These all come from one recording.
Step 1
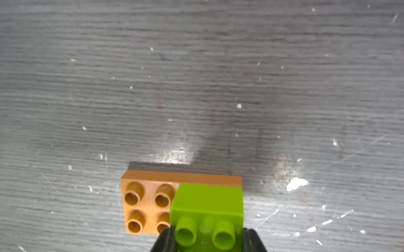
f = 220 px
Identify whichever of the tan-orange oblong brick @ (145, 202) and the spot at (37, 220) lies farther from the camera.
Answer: the spot at (37, 220)
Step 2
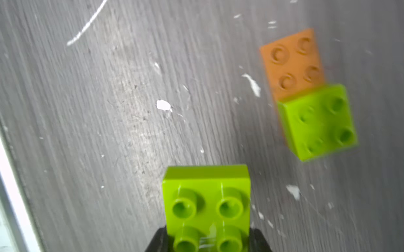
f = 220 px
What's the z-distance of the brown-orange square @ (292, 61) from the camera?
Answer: roughly 12.3 centimetres
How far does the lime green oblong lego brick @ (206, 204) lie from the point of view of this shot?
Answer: roughly 7.9 centimetres
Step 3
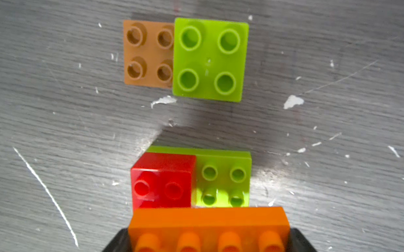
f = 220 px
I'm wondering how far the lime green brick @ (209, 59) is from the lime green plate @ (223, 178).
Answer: roughly 6.4 centimetres
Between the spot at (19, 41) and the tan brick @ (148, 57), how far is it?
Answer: roughly 8.3 centimetres
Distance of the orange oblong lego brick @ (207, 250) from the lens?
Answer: roughly 9.0 centimetres
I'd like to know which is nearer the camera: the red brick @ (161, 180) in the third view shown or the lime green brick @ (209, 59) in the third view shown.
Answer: the lime green brick
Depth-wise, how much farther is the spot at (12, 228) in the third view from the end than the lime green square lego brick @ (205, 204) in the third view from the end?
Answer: roughly 5.8 centimetres
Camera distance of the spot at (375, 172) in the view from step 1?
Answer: roughly 10.4 centimetres
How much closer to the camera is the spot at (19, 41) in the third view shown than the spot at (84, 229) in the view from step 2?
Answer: 3.9 centimetres
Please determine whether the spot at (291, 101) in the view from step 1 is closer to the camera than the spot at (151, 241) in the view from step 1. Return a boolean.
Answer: true
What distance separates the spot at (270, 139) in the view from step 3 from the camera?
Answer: roughly 12.7 centimetres
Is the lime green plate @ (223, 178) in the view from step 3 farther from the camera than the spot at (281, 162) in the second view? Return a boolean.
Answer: false
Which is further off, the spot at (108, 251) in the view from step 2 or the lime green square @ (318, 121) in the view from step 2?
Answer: the spot at (108, 251) in the view from step 2
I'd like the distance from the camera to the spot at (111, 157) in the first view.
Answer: roughly 12.7 centimetres
